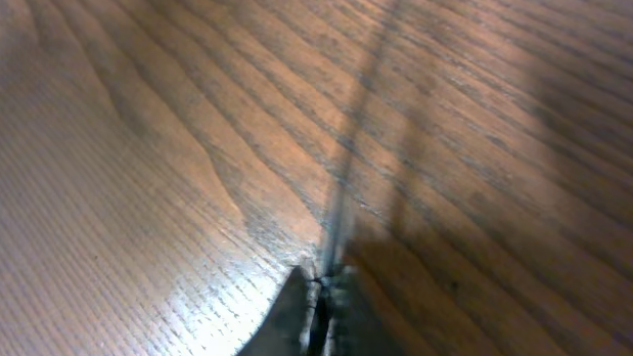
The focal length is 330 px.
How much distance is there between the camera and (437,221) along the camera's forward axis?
11.0 centimetres

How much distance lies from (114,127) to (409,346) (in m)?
0.152

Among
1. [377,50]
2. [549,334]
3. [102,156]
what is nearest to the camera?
[549,334]

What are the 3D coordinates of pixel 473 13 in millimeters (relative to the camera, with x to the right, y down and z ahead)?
(58, -60, 122)

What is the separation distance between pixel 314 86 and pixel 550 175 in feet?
0.285

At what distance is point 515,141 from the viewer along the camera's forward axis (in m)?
0.109

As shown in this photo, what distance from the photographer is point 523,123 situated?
0.110 meters

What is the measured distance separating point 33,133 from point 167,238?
0.099m

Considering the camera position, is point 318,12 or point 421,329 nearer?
point 421,329

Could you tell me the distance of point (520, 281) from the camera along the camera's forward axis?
3.98 inches

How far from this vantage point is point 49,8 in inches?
7.05

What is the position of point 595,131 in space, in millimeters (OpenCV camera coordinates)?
(88, -15, 104)

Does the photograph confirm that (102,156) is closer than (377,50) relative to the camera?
No

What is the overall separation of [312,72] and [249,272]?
0.266ft

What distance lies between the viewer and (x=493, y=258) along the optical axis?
104 millimetres

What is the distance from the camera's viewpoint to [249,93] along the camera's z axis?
13.7 cm

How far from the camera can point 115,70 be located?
15.8 centimetres

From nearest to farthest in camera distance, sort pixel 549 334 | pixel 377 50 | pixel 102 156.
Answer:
1. pixel 549 334
2. pixel 377 50
3. pixel 102 156

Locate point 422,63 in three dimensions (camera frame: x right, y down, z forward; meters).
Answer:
(0.039, -0.042, 0.122)

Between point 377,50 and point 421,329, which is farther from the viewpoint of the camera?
point 377,50

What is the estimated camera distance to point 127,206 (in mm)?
141

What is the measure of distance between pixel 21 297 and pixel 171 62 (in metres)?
0.124
